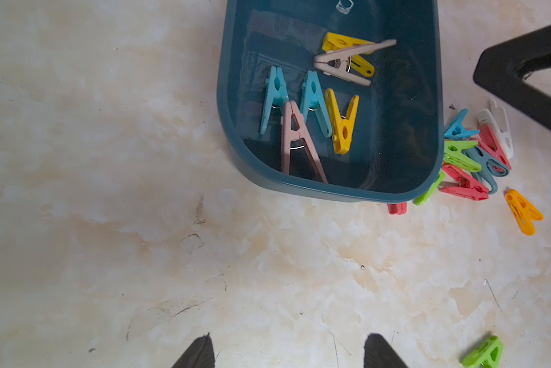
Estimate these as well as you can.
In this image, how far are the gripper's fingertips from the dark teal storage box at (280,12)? 10.3 in
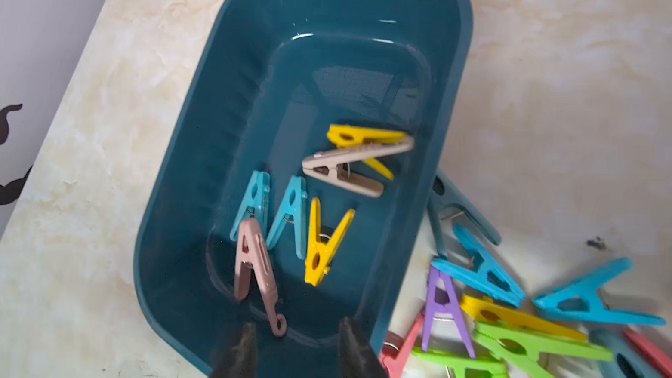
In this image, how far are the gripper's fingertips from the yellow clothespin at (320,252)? 4.1 in
